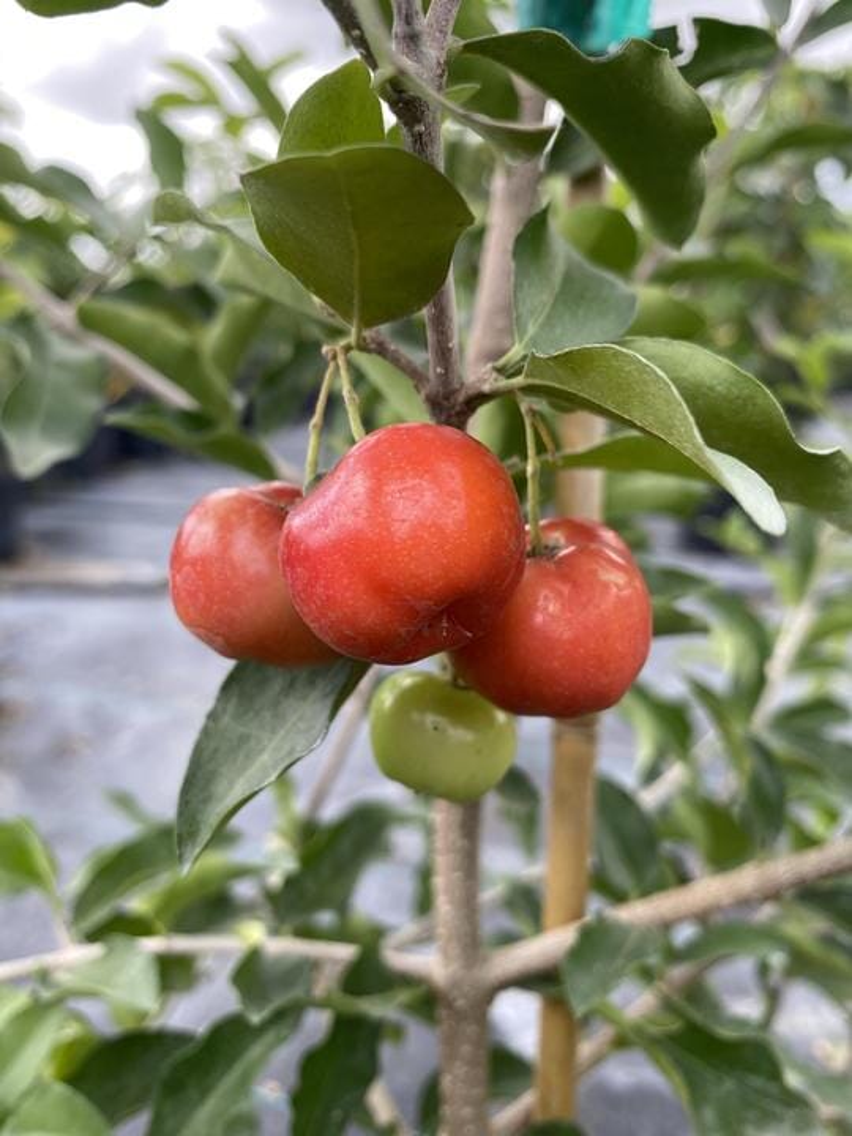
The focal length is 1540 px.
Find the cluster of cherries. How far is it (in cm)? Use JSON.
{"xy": [417, 575], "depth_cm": 13.4}
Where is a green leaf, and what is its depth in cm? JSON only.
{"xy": [649, 412], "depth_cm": 12.9}
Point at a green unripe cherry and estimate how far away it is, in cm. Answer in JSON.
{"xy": [439, 737], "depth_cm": 16.8}
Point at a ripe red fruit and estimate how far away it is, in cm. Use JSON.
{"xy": [404, 546], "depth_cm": 13.5}
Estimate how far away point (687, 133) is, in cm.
16.1
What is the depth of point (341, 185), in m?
0.13
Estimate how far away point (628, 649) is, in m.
0.15
